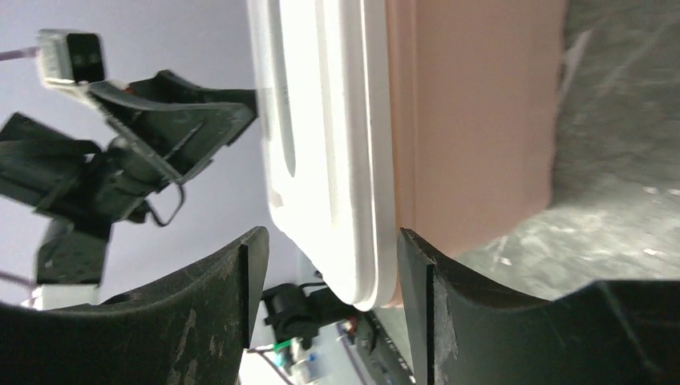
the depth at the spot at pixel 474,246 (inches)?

It's 8.1 in away.

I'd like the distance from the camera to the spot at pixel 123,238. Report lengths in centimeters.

Roughly 69.1 cm from the viewpoint.

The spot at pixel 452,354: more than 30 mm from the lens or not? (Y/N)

Y

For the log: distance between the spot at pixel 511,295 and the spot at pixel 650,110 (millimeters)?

The distance is about 181 mm.

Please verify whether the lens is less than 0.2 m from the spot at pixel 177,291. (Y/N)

Y

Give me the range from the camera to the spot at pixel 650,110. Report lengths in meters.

That's 0.184 m.

